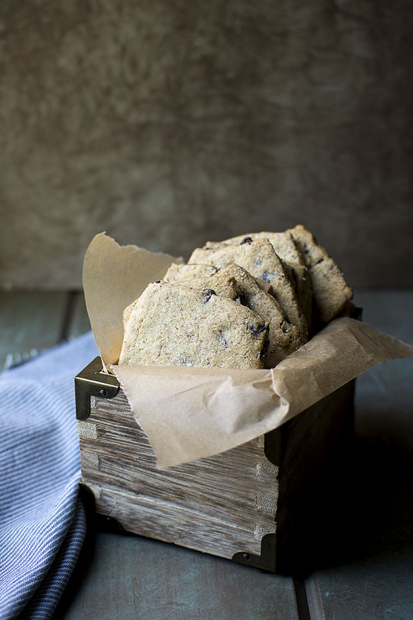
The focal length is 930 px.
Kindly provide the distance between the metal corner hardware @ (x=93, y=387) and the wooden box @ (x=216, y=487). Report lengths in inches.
3.6 inches
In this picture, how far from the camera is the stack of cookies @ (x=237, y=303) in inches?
20.7 inches
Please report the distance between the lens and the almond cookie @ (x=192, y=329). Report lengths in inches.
20.8 inches
